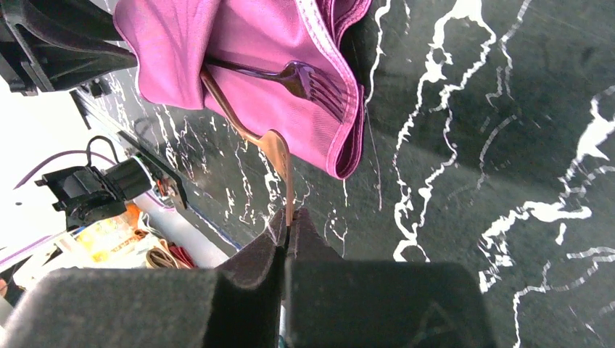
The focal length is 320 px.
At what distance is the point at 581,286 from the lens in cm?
14.7

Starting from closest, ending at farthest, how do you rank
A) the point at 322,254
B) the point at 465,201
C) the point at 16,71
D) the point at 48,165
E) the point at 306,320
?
the point at 306,320, the point at 322,254, the point at 465,201, the point at 16,71, the point at 48,165

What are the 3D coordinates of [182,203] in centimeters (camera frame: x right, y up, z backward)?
(-20.4, -4.2, -50.9)

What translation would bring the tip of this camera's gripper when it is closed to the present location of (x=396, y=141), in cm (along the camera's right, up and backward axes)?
(5.7, 3.7, -2.6)

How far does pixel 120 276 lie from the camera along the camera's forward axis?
0.03m

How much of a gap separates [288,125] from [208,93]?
0.09 m

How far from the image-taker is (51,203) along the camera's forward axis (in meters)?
0.42

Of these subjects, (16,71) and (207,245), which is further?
(207,245)

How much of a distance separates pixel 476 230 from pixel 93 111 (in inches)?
27.79

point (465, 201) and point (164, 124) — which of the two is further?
point (164, 124)

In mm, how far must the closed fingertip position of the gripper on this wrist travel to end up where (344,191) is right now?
86

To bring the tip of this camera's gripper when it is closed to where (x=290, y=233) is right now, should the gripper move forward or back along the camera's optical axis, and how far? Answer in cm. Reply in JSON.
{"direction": "back", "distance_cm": 4.1}

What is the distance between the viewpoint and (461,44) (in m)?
0.13

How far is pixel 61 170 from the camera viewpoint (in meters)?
0.45

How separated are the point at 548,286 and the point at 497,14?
5.26 inches

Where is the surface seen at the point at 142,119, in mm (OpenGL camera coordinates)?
(-237, 83, -448)

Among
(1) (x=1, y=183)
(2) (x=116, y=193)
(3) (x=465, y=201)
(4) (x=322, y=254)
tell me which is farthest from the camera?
(1) (x=1, y=183)

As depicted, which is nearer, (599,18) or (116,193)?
(599,18)

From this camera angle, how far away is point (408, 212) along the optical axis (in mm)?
196

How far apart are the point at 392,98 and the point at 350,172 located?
5.5 centimetres

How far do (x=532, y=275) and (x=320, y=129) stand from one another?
0.14 m

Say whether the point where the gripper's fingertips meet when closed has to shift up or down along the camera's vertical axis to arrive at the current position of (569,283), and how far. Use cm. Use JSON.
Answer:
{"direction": "down", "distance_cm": 3.3}

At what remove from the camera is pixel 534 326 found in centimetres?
17.6

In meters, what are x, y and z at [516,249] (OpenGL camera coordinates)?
(0.107, -0.037, -0.159)

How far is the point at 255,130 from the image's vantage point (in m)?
0.24

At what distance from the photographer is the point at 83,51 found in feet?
0.82
